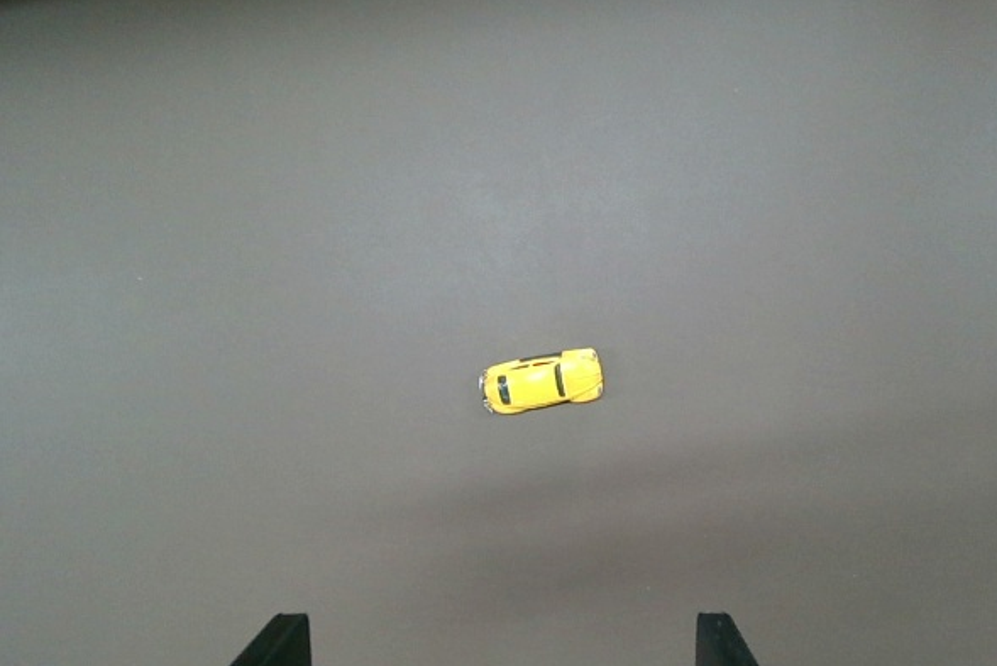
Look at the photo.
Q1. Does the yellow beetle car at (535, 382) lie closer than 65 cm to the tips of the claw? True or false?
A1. True

